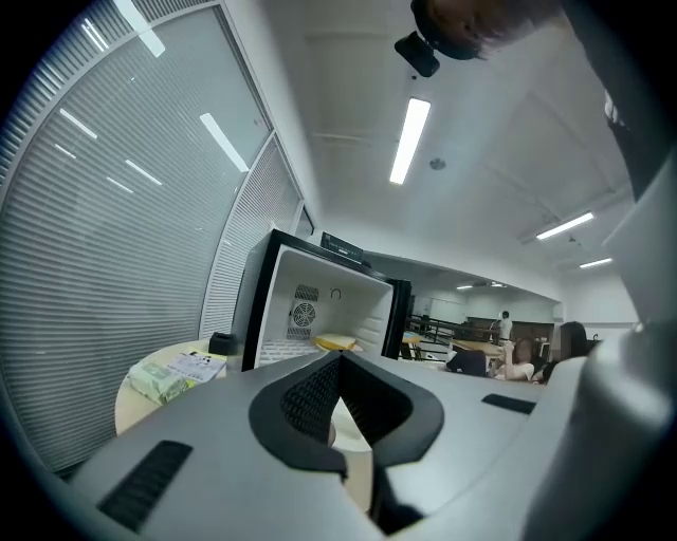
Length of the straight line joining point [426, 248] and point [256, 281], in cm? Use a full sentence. Going straight from point [426, 248] to point [256, 281] covers 326.6 centimetres.
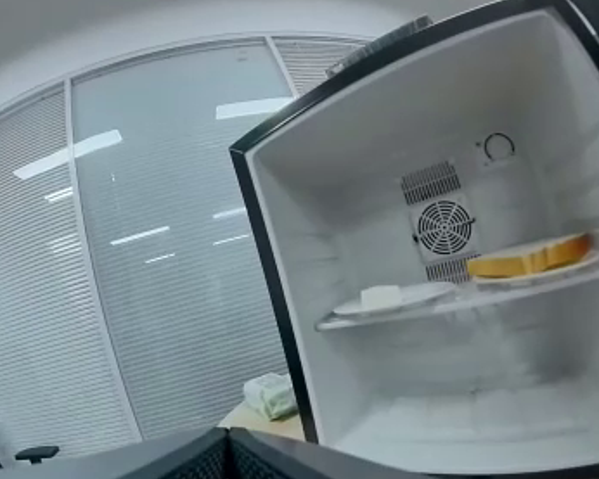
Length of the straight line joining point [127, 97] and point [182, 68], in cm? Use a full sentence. Going straight from point [127, 97] to point [182, 68] covers 33.1 centimetres.
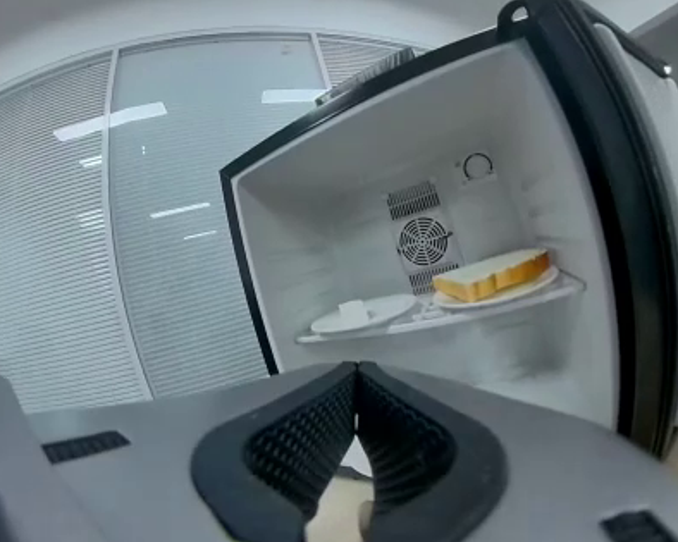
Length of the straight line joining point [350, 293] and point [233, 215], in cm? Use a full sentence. Going straight from point [350, 293] to point [233, 215] covers 26.2 centimetres.
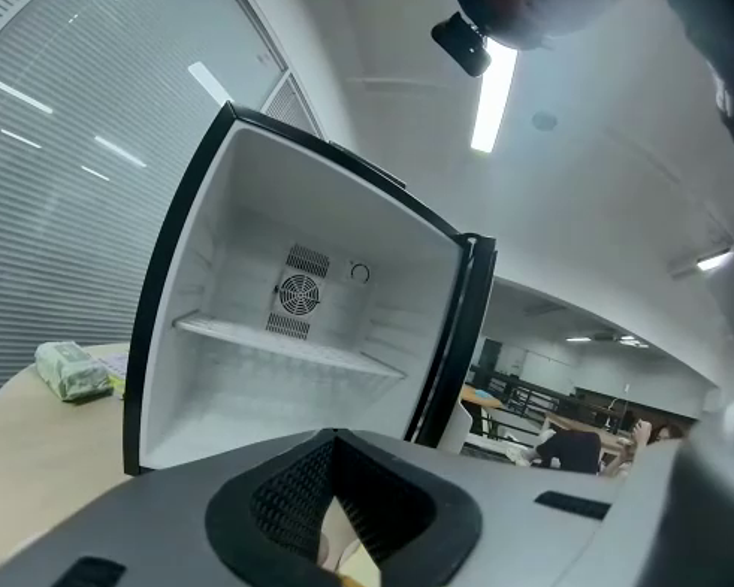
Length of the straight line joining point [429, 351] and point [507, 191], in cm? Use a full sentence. Going straight from point [429, 351] to point [507, 191] covers 293.2 centimetres.
